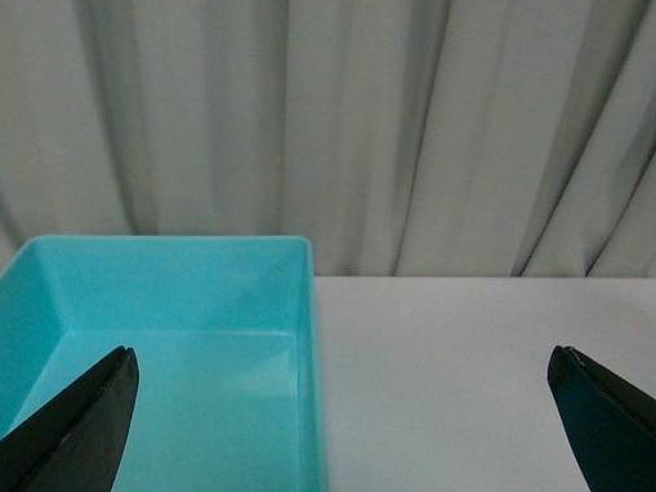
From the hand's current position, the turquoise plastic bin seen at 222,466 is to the left.
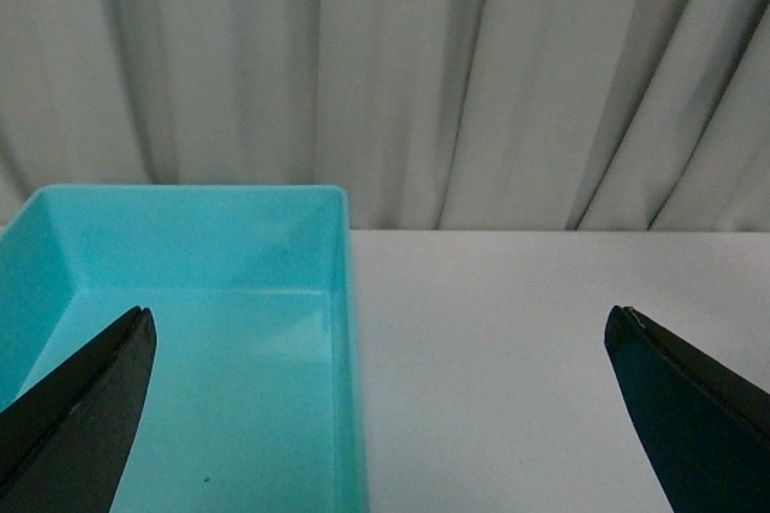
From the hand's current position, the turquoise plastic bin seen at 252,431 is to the left.
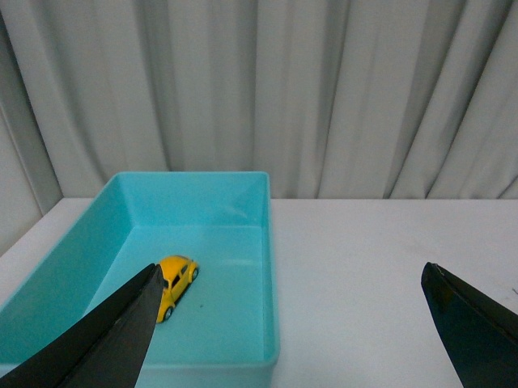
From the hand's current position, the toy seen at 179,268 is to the left.
